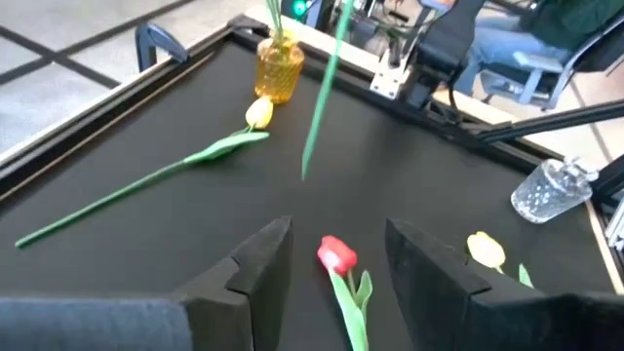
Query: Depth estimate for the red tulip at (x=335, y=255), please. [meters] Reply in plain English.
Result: About 0.330 meters.
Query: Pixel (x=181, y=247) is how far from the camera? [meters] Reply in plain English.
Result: I'd estimate 0.321 meters.
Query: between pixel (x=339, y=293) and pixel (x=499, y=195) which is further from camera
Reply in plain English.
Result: Pixel (x=499, y=195) is deeper.
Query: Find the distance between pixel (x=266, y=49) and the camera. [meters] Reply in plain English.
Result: 0.462 meters or so.
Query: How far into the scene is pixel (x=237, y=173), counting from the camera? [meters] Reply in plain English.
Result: It's roughly 0.399 meters from the lens.
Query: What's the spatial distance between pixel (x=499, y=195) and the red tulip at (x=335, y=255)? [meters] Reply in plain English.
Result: Straight line: 0.328 meters.
